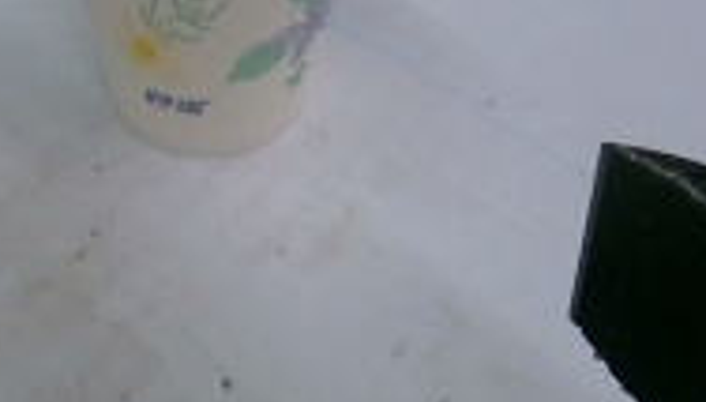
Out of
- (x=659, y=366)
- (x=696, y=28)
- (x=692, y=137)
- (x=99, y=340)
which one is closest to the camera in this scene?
(x=659, y=366)

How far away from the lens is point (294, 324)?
18.1 cm

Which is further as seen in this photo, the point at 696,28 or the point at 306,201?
the point at 696,28

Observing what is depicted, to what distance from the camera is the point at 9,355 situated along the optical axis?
0.165m

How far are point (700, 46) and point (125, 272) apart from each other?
0.569 feet

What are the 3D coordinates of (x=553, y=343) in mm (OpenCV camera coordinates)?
(43, 32, 189)

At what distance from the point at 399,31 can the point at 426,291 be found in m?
0.083

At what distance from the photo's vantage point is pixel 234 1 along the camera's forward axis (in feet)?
0.525

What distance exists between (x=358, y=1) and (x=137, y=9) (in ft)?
0.311

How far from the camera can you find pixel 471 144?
21.9cm

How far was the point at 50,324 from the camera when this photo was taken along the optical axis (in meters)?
0.170

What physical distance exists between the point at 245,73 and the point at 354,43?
62 millimetres

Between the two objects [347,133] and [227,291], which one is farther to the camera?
[347,133]

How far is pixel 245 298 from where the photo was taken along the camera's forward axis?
0.600ft

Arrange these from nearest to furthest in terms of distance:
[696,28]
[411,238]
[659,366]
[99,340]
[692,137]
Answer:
[659,366], [99,340], [411,238], [692,137], [696,28]

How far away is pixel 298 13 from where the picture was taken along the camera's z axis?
0.172 meters

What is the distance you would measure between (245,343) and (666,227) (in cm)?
10.2

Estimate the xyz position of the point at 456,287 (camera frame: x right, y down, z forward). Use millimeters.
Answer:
(22, 20, 193)

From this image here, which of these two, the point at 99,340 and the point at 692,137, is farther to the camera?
the point at 692,137

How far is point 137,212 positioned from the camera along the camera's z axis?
19.1 centimetres

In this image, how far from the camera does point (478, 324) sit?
189 mm

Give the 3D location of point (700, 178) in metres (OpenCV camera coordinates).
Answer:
(0.037, -0.002, 0.098)
